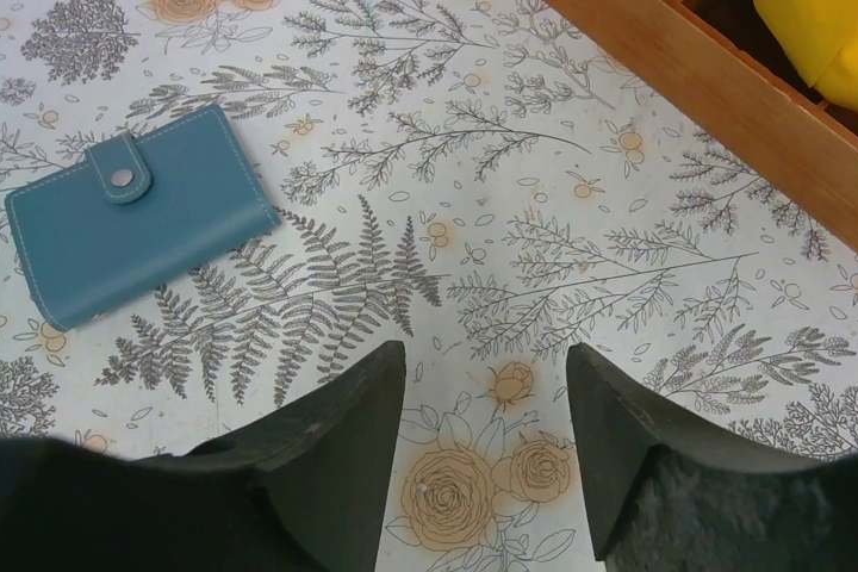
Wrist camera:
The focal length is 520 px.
How far forward of the tool tip is the steel-blue card holder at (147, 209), along the tool axis in centimeters?
9.5 cm.

Is the steel-blue card holder rightward of where the gripper currently is?
No.

